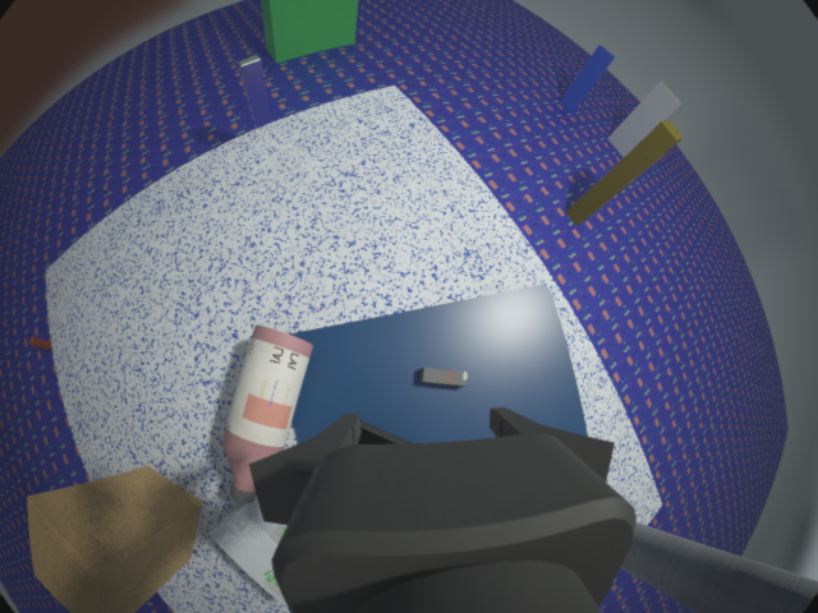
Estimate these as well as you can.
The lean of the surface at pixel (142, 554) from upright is 0 degrees.
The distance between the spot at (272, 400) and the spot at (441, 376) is 19.5 cm.
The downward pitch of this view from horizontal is 71 degrees.
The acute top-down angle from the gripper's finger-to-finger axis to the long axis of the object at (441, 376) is 8 degrees.
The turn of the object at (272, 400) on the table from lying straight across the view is 76 degrees.
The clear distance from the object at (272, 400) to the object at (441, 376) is 13.2 cm.
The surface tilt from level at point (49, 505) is 90 degrees.
